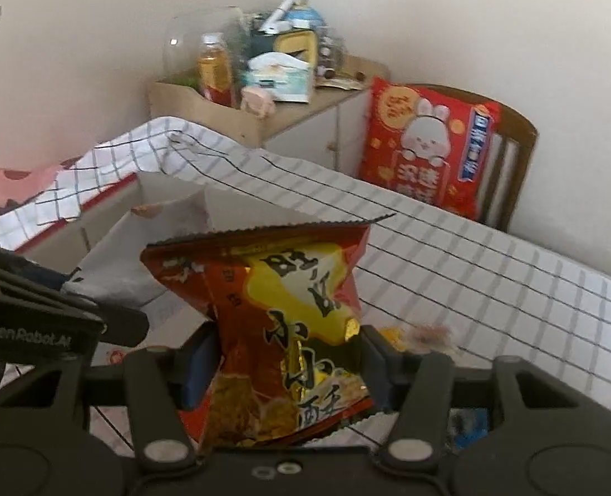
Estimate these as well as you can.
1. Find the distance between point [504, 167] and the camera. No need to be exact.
101 cm
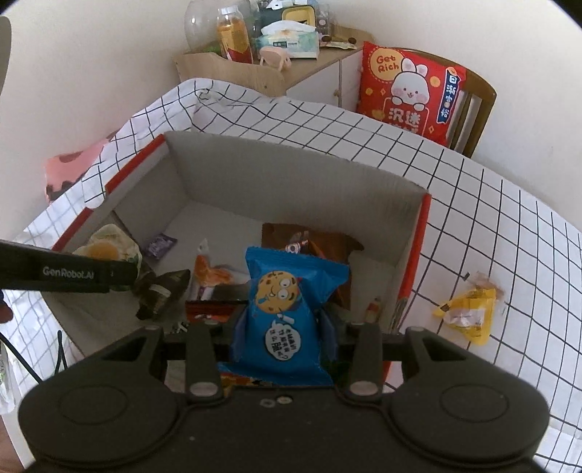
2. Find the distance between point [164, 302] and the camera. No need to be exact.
21 cm
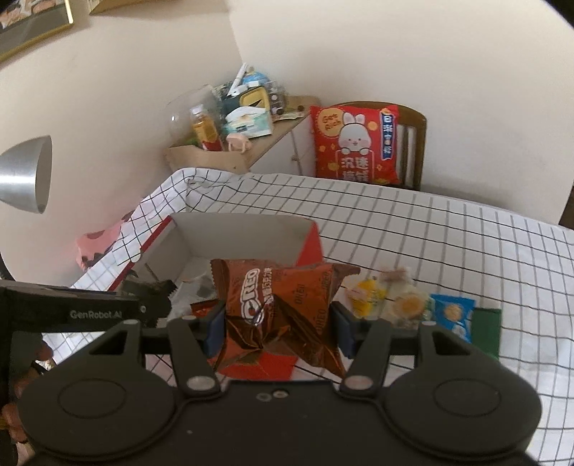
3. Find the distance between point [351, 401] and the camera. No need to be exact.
5 cm
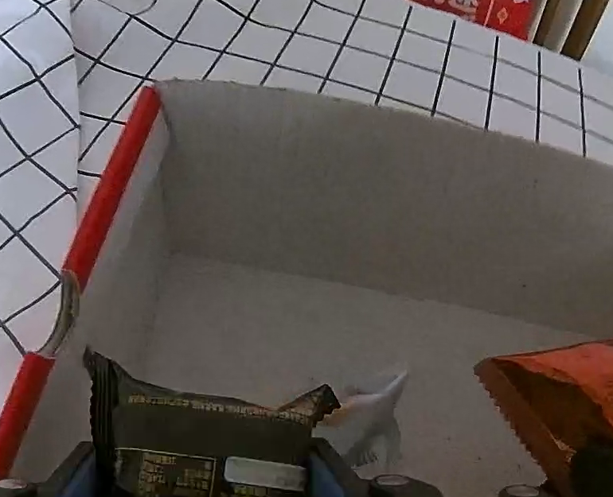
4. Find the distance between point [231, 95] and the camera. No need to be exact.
22 cm
